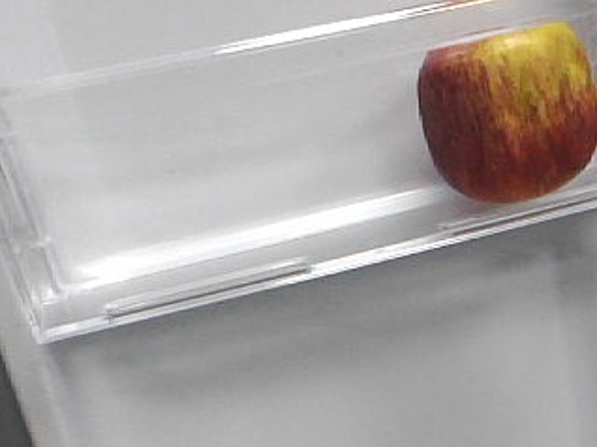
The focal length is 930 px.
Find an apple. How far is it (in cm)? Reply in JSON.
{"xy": [509, 106], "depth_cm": 34.4}
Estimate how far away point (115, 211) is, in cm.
37.8
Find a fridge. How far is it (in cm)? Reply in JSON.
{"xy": [239, 325], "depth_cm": 41.7}
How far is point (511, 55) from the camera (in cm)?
34.1
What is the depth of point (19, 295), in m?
0.367
